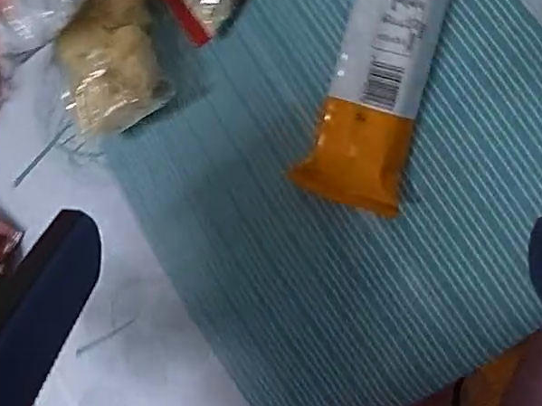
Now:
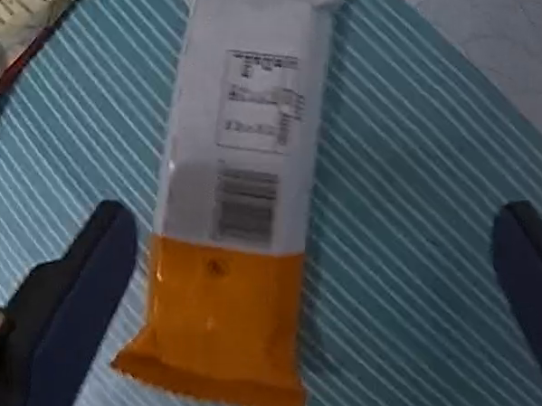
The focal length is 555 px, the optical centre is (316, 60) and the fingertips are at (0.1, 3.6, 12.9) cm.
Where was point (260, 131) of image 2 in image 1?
[397, 42]
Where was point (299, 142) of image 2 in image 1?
[419, 51]
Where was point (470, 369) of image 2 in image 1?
[505, 219]
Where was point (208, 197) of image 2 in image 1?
[362, 76]
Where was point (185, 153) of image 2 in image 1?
[352, 50]
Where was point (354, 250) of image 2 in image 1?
[445, 125]
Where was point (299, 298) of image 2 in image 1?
[407, 149]
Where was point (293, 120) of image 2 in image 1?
[417, 38]
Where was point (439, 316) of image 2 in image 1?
[492, 179]
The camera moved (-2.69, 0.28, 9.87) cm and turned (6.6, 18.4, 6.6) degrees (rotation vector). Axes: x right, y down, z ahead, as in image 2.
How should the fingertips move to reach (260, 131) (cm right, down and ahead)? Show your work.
Same point in image 1: (397, 42)
Lens distortion: too large to triangulate
Depth ≈ 13.7 cm
Right of the camera = (x − centre x) × depth / focal length = (260 − 316) × 13.7 / 555 = -1.4 cm
Down from the camera = (y − centre y) × depth / focal length = (131 − 60) × 13.7 / 555 = 1.8 cm
From the fingertips = (right, down, depth) − fingertips = (-1.4, 1.8, 13.7) − (0.1, 3.6, 12.9) = (-1.5, -1.8, 0.8) cm
Would the fingertips close on that exact spot? maybe
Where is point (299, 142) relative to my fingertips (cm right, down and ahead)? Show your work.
Same point in image 1: (419, 51)
Lens distortion: small
With the camera's turn undone = (419, 51) rotated by (-6.6, -18.4, -6.6) degrees = (241, 114)
Parallax in x = 241 − 299 = -58 px
Pixels from centre = 241 − 316 = -75 px
Depth = (focal length × move right − pixels from centre × move ahead) / parallax = (555 × (-2.69) − (-75) × 9.87) / (-58) = (-1492.95 − (-740.25)) / (-58) = -752.7 / (-58) = 13.0 cm
Right of the camera = (x − centre x) × depth / focal length = (299 − 316) × 13.0 / 555 = -0.4 cm
Down from the camera = (y − centre y) × depth / focal length = (142 − 60) × 13.0 / 555 = 1.9 cm
From the fingertips = (right, down, depth) − fingertips = (-0.4, 1.9, 13.0) − (0.1, 3.6, 12.9) = (-0.5, -1.7, 0.1) cm
Would the fingertips close on that exact spot? maybe
